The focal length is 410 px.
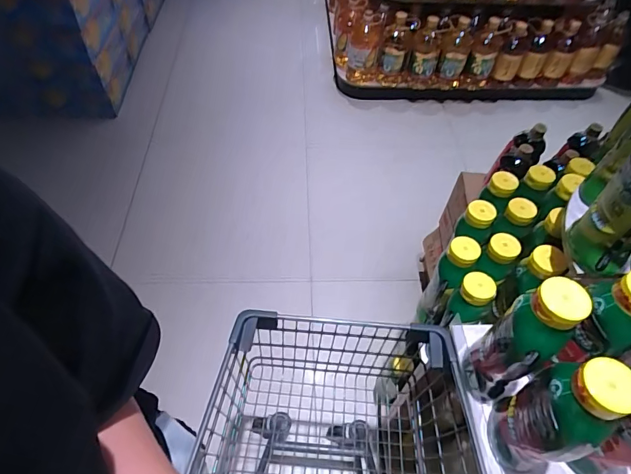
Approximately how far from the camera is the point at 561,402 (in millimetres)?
430

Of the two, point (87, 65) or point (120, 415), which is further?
point (87, 65)

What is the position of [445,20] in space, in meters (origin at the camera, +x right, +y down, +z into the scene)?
(0.644, -1.067, 2.047)

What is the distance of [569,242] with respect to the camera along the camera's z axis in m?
0.614

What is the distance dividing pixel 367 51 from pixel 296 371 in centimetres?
195.4

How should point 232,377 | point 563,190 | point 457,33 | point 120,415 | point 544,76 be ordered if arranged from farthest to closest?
point 544,76 > point 457,33 > point 563,190 > point 232,377 > point 120,415

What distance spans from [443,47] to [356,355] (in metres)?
1.900

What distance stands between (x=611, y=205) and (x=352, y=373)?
0.587m

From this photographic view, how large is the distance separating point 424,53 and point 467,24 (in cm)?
23.8

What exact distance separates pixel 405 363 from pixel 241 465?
1.288ft

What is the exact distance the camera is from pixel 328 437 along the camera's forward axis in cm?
89.2

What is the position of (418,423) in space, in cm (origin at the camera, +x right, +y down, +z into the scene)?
(20.8, 37.9, 83.6)

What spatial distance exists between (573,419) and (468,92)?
7.717ft

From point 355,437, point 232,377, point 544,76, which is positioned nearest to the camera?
point 232,377

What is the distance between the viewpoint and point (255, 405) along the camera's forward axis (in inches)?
35.46

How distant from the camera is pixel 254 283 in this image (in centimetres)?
177.6

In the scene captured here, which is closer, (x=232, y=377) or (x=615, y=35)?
(x=232, y=377)

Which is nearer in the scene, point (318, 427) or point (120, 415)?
point (120, 415)

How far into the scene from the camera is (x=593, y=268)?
0.562 metres

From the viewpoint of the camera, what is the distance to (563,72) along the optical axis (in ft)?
7.627

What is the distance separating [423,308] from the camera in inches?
34.86

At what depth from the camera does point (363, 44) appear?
7.484 feet

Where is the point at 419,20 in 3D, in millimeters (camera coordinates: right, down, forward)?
(492, -1026, 1969)
